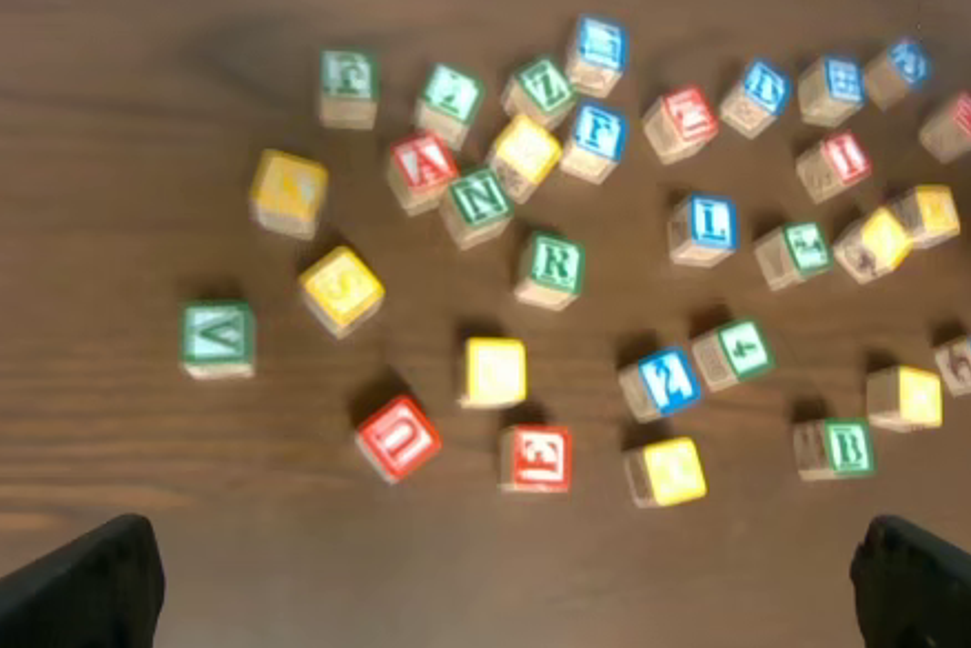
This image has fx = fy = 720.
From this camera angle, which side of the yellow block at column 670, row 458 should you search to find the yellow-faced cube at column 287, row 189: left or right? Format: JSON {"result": "left"}
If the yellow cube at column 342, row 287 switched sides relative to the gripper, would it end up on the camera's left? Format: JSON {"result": "no"}
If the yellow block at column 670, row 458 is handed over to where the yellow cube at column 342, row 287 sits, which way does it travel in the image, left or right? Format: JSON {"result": "left"}
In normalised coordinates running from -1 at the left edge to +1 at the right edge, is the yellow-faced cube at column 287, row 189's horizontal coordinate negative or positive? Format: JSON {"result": "negative"}
